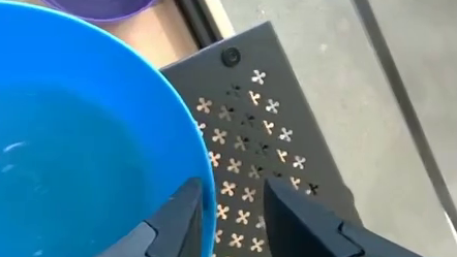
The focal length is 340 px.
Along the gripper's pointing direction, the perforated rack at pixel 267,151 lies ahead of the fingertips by fifty-eight millimetres.
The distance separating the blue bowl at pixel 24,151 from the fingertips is eighty-six millimetres.
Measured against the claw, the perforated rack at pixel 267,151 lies right.
